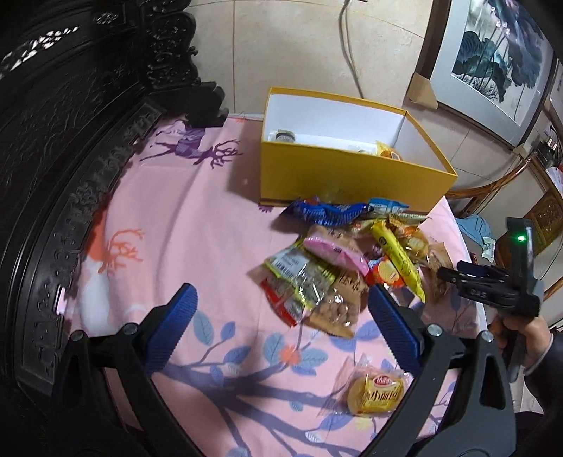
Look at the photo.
[INFO] small bread packet position in the image: x=375, y=390
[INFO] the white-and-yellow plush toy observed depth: Not in view
[INFO] depth reading for the open yellow box at x=352, y=175: 287 mm
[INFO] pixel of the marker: No marker in view
